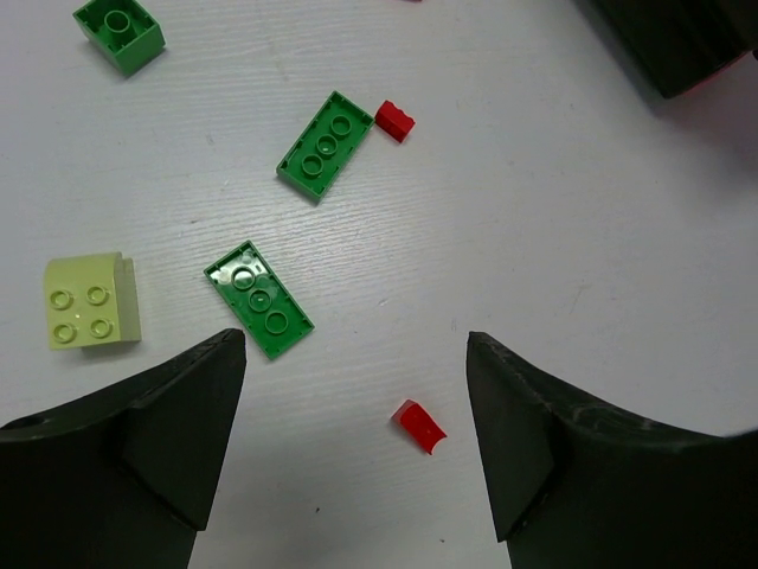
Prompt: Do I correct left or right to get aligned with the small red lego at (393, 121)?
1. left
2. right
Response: 2

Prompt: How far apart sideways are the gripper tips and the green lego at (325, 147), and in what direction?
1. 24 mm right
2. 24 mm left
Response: 2

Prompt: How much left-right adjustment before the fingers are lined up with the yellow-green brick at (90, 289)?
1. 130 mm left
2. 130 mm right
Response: 1

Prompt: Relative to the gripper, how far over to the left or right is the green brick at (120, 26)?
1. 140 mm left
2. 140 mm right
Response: 1

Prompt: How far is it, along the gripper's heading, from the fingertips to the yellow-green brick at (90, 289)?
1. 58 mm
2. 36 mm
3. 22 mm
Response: 1

